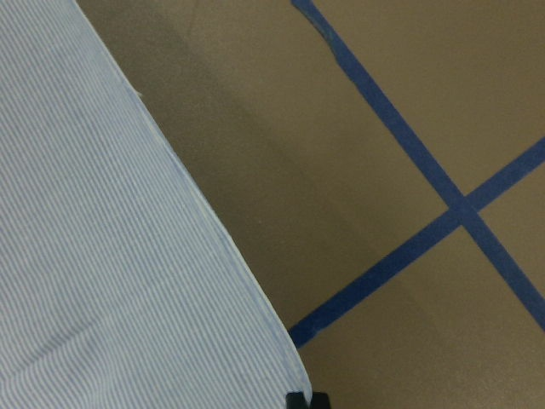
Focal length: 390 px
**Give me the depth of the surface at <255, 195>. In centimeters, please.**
20.3 centimeters

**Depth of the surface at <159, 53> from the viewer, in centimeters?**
21.3 centimeters

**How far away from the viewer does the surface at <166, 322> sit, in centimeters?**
18.7 centimeters

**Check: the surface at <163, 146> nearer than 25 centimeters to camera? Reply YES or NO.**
YES

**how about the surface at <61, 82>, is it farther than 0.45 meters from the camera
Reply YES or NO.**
NO

